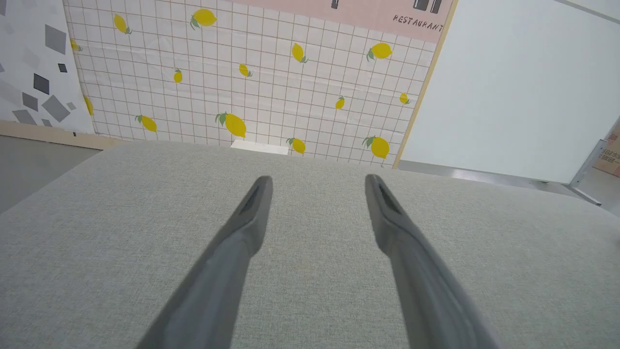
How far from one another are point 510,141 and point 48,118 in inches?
82.54

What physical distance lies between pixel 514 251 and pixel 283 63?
0.787 meters

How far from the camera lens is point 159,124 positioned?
36.66 inches

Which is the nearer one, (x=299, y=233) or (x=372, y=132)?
(x=299, y=233)

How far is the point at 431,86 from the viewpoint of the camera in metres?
1.013

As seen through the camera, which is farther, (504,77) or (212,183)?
(504,77)

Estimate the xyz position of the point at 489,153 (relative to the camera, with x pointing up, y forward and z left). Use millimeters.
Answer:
(62, 1187, -921)

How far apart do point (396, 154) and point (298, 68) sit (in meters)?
0.529

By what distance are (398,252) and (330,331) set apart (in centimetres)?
15.4

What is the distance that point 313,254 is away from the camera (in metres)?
0.250

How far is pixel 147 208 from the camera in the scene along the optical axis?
0.911ft

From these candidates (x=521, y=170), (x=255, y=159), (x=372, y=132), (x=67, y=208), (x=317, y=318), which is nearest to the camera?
(x=317, y=318)

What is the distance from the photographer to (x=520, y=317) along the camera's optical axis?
0.218 m

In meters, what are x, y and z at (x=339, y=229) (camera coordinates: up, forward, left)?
(-0.076, 0.287, -0.037)

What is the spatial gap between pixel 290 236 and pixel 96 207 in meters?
0.232

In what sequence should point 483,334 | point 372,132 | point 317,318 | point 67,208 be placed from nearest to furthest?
point 483,334 → point 317,318 → point 67,208 → point 372,132

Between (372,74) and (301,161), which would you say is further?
(372,74)

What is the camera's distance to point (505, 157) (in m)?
1.200

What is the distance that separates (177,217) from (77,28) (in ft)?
3.101

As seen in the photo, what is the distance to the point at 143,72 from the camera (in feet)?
2.722

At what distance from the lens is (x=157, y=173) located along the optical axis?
343 millimetres

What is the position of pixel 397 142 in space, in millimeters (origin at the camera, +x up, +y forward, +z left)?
(98, 971, -364)

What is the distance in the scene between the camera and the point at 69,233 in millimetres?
232
